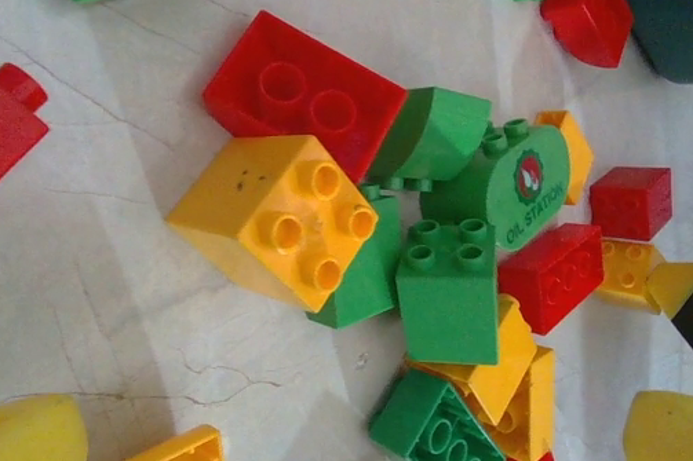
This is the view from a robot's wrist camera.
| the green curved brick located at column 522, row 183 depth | 8.1 inches |
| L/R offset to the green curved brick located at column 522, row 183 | 2.6 inches right |
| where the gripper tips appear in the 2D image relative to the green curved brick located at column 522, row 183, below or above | below |
